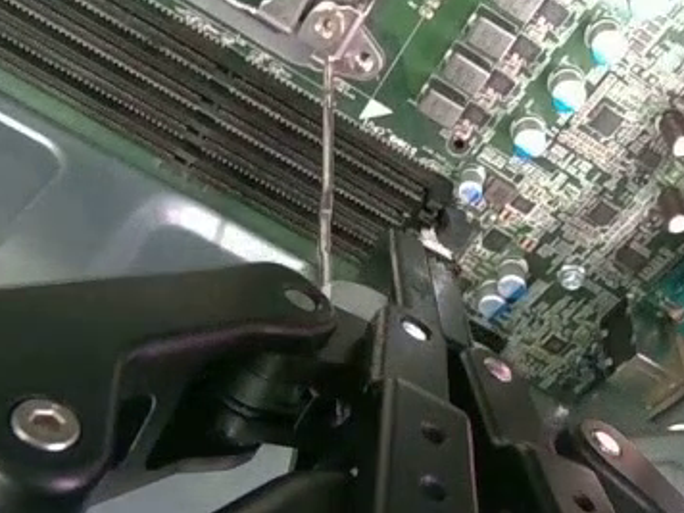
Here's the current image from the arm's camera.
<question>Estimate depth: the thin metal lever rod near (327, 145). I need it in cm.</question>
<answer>approx. 20.4 cm</answer>
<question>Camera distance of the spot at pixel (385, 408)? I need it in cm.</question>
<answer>approx. 9.3 cm</answer>
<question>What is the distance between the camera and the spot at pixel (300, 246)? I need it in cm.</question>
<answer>approx. 23.1 cm</answer>
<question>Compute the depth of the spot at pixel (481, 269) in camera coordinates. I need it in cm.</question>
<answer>approx. 22.6 cm</answer>
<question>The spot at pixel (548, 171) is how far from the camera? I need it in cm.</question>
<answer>approx. 20.5 cm</answer>
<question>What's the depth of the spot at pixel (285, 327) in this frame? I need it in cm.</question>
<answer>approx. 10.5 cm</answer>
